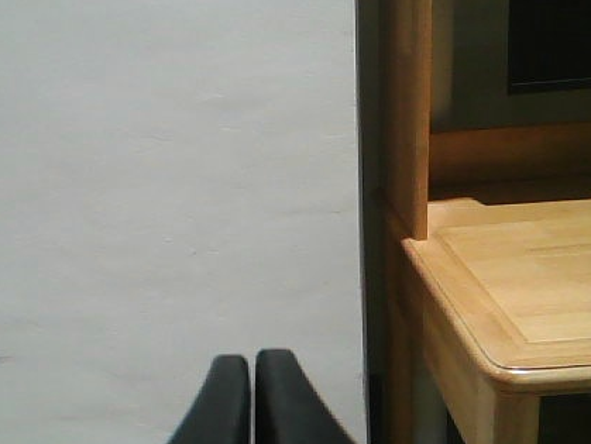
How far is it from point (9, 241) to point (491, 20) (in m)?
0.772

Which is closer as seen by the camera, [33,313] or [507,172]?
[33,313]

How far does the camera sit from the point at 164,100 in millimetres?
791

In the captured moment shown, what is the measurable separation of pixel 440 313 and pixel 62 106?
0.474m

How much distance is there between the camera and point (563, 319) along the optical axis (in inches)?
24.18

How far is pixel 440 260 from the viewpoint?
798 mm

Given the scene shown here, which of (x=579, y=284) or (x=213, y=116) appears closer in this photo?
(x=579, y=284)

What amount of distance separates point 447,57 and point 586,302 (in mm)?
569

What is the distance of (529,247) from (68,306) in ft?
1.824

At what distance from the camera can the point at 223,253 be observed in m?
0.851

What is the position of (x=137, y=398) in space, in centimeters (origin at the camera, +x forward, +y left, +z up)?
(90.8, 20.7, -23.2)

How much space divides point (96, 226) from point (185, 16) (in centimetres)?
26.8

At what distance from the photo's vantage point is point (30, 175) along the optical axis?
80.7cm

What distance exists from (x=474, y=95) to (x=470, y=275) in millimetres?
464

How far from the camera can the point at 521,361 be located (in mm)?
562

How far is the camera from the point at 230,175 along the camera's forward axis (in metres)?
0.821

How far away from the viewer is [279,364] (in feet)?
0.360

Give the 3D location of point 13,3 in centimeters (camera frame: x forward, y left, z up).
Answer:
(75.0, 30.7, 23.9)

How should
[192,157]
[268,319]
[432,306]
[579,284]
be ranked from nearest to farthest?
1. [579,284]
2. [432,306]
3. [192,157]
4. [268,319]

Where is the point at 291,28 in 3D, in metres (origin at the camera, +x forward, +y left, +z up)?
(0.776, 0.005, 0.213)

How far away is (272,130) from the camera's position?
80.8 cm

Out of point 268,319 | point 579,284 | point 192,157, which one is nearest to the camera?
point 579,284
